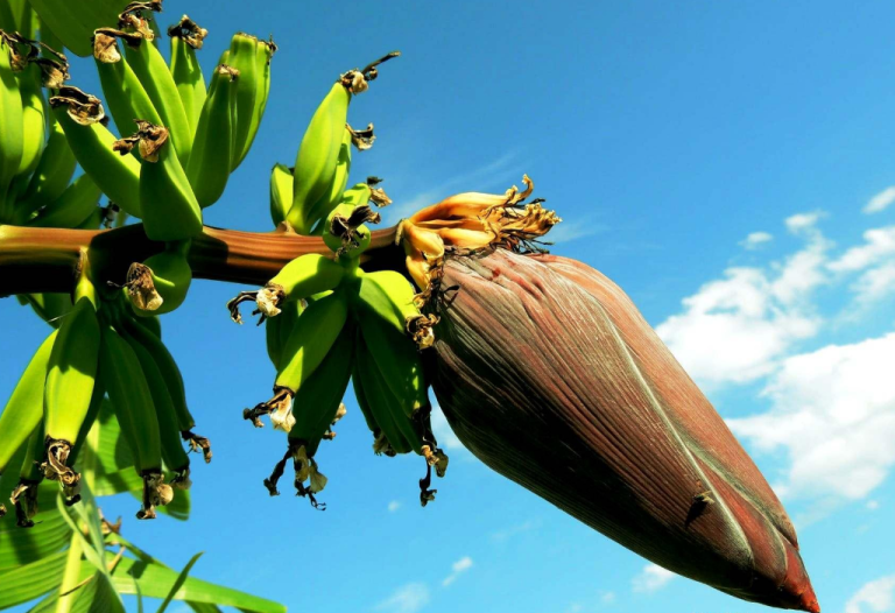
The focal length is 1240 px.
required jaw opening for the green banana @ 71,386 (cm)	2.6
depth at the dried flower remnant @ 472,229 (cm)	78.9
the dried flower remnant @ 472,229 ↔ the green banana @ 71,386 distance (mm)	263
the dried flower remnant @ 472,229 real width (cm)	3.7
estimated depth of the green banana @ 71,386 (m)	0.718
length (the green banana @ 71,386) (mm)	125
